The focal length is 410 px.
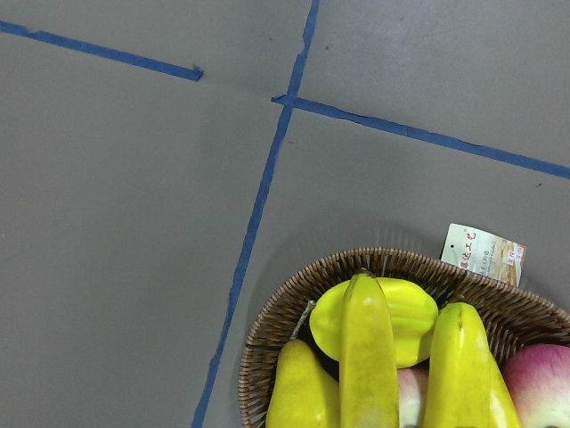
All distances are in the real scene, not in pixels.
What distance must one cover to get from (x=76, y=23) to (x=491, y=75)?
0.402 meters

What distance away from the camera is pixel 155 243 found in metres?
0.393

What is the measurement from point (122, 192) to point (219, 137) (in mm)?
107

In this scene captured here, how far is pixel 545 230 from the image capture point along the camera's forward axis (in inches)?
14.77

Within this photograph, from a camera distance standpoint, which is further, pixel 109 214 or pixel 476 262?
pixel 109 214

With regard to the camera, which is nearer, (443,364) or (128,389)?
(443,364)

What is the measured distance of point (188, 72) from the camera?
39.6 centimetres

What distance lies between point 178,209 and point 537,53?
36.6 centimetres

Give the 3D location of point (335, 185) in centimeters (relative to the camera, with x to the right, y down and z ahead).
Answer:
(4.6, -2.6, 38.6)

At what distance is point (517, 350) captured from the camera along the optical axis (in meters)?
0.364

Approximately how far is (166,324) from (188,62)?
9.87 inches

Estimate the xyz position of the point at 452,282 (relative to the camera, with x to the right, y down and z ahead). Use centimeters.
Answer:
(13.9, 5.8, 34.3)

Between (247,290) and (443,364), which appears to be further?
(247,290)

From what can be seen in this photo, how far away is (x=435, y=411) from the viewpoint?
0.914 feet

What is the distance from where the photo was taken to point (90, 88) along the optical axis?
40.1 centimetres

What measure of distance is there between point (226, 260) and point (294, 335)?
94 millimetres

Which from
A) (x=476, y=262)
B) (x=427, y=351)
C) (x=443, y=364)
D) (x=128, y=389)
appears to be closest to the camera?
(x=443, y=364)

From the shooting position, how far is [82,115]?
40.0 centimetres

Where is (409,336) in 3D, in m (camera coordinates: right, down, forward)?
(0.094, 0.095, 0.314)

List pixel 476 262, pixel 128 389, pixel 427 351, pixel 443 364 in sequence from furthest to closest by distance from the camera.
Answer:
pixel 128 389
pixel 476 262
pixel 427 351
pixel 443 364

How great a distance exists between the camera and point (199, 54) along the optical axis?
39.6 centimetres

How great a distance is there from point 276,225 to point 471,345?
19.0 cm

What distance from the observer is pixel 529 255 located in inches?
14.77
